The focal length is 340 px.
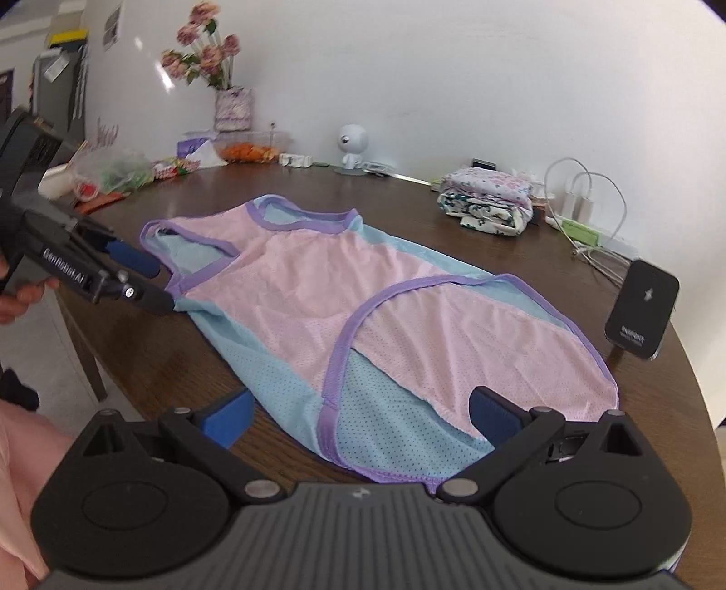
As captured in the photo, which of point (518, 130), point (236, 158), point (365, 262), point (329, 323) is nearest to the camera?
point (329, 323)

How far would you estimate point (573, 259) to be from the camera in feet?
1.567

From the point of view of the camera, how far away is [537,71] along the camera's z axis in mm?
542

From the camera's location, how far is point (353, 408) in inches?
7.77

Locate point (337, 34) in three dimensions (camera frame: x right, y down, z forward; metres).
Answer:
(-0.070, -0.772, 0.724)

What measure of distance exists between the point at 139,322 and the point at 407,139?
30.08 inches

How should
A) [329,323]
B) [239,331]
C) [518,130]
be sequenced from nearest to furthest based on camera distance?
1. [239,331]
2. [329,323]
3. [518,130]

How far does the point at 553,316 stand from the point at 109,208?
0.744 m

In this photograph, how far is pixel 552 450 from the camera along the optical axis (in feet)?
0.225

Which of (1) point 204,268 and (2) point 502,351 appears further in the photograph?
(1) point 204,268

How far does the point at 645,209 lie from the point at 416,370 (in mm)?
720

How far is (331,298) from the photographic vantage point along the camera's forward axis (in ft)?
0.961

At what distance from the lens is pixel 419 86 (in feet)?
2.303

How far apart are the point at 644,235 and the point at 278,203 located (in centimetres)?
77.2

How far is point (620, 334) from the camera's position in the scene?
0.794ft

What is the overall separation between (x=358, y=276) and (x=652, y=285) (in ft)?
0.956

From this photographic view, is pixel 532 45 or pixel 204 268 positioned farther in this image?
pixel 532 45

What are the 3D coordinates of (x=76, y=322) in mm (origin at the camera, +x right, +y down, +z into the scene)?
(-258, 13, 224)

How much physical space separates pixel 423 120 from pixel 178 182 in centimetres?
60.9

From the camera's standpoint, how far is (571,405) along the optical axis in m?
0.202

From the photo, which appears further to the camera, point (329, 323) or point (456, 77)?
point (456, 77)

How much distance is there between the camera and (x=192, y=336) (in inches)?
9.23

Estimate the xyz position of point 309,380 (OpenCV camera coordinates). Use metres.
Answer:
(-0.033, 0.045, 0.208)
